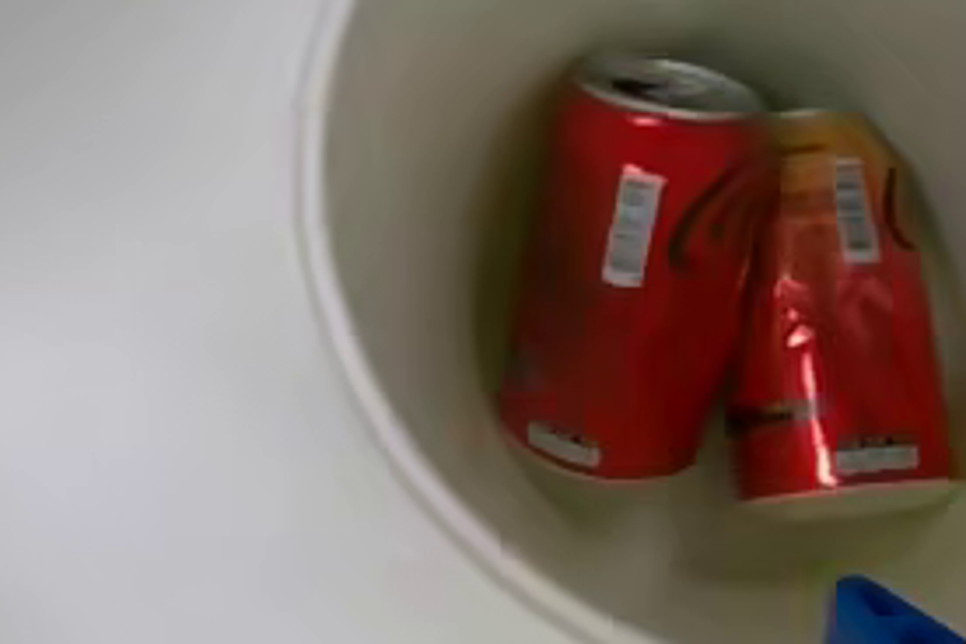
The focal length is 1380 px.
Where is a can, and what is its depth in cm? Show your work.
Location: (838, 376)
Edge pixels: (748, 323), (928, 300)
Apparent span = √((928 − 748)² + (323 − 300)²) = 181 px
Real span ≈ 5.2 cm
Distance = focal length × real span / apparent span = 1380 × 5.2 / 181 = 39.6 cm
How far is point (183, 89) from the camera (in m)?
0.559
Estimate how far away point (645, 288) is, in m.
0.384
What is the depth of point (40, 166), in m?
0.559
